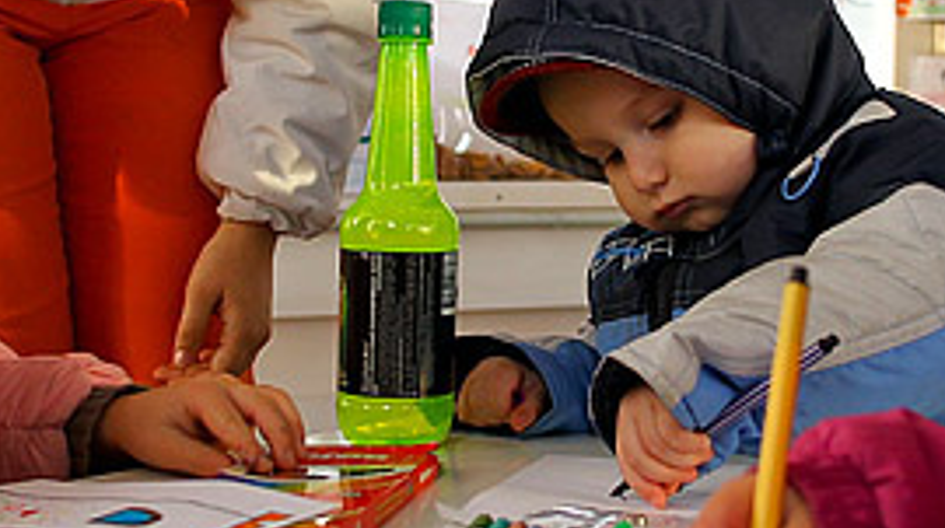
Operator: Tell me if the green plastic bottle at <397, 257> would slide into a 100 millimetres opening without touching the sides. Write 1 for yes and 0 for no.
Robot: 1
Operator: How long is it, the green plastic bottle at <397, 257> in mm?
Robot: roughly 256 millimetres
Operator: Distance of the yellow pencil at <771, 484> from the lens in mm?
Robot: roughly 727 millimetres
